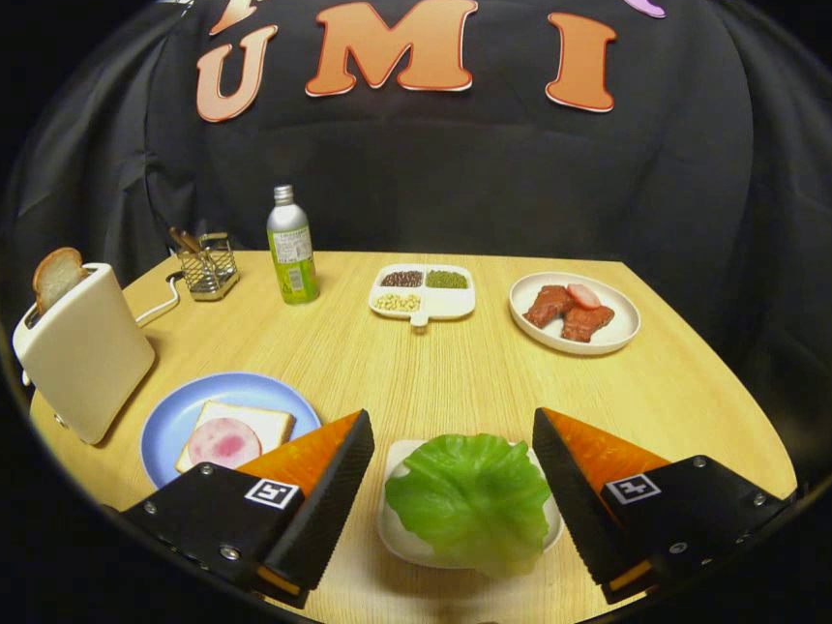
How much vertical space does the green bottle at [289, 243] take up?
7.5 inches
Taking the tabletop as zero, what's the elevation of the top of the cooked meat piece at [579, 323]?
0.9 inches
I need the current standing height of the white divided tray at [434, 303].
0.7 inches
